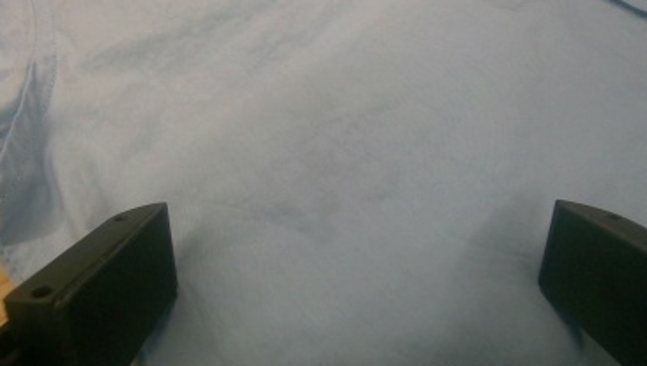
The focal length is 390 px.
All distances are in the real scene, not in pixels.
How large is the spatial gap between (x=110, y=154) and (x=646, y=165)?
0.148 m

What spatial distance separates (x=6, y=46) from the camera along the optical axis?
0.131 meters

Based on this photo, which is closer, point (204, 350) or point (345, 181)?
point (204, 350)

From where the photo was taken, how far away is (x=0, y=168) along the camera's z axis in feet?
0.323

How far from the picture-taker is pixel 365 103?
0.122 metres

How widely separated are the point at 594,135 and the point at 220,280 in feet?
0.375

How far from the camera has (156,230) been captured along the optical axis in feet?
0.267

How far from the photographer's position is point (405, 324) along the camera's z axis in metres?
0.087

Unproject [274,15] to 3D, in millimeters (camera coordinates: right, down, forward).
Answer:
(-19, -63, 146)

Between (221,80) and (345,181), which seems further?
(221,80)

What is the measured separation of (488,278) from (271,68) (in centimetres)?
9.3

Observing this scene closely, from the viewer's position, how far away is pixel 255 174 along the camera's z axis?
10.3 cm

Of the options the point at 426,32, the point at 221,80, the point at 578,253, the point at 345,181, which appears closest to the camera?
the point at 578,253

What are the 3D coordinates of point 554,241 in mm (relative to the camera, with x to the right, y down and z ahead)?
(52, 13, 87)

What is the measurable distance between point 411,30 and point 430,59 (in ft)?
0.065

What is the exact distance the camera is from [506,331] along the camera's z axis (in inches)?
3.45

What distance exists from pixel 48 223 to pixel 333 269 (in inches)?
2.89

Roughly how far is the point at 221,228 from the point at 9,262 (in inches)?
2.14

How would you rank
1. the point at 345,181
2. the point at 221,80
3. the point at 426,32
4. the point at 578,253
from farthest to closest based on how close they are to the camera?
the point at 426,32 > the point at 221,80 > the point at 345,181 > the point at 578,253

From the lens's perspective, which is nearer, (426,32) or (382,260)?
(382,260)

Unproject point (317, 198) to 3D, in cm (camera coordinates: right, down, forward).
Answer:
(-0.2, 0.4, 10.2)

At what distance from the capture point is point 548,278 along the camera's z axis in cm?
8.9

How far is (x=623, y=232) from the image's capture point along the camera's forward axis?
73 mm
